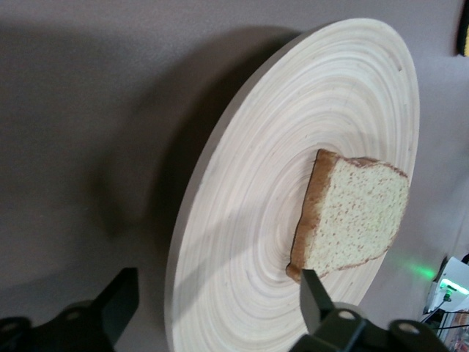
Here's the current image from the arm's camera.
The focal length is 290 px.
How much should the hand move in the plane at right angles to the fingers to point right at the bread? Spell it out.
right: twelve centimetres, up: three centimetres

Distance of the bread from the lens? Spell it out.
twenty-six centimetres

